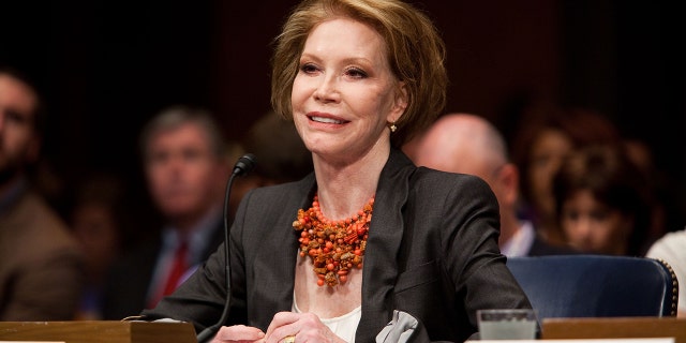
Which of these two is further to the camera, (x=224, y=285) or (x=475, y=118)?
(x=475, y=118)

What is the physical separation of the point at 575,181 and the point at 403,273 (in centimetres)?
449

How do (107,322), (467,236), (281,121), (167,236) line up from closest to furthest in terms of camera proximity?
(107,322) < (467,236) < (281,121) < (167,236)

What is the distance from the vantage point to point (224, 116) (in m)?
15.6

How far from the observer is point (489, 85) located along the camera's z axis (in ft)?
48.0

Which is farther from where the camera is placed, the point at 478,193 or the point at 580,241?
the point at 580,241

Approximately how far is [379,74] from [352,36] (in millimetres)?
121

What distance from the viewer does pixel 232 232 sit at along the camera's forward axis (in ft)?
19.1

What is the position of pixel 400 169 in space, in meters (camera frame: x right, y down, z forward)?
(0.14, 0.00, 5.49)

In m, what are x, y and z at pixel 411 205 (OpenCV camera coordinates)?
(0.16, 0.08, 5.33)

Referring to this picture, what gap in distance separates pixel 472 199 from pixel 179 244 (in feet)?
19.0

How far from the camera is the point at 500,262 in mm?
4914

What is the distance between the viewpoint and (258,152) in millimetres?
8211

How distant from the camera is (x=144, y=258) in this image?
10.9 m

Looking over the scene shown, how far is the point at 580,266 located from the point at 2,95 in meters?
4.42

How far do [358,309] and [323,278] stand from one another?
0.16 metres

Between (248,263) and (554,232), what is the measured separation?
5.10 metres

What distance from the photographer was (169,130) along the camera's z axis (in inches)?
449

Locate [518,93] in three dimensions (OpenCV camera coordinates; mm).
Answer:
(1023, -454, 13281)

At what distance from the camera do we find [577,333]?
375 cm

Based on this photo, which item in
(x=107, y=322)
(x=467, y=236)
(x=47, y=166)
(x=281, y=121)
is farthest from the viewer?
(x=47, y=166)

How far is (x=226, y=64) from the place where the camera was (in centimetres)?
1564

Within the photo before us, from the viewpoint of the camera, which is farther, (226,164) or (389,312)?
(226,164)
